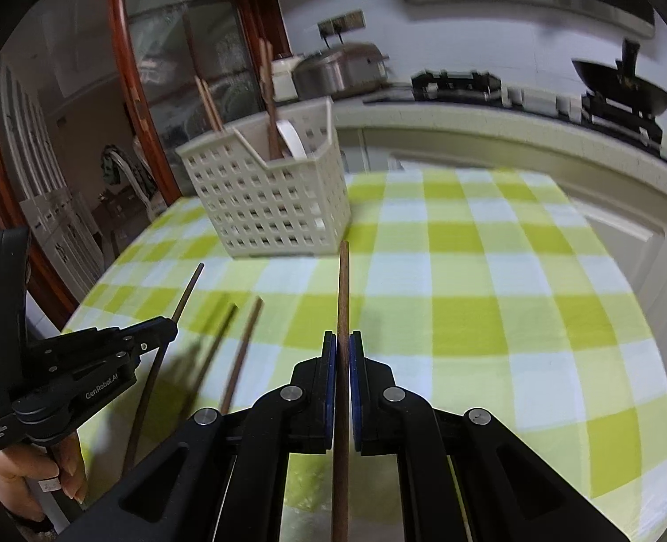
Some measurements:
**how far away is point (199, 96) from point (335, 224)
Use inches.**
approximately 50.1 inches

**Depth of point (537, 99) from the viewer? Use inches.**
approximately 19.4 inches

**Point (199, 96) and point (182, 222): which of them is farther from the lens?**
point (199, 96)

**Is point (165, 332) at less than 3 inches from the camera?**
no

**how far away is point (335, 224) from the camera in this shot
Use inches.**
approximately 10.6 inches

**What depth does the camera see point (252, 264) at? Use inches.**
approximately 12.0 inches

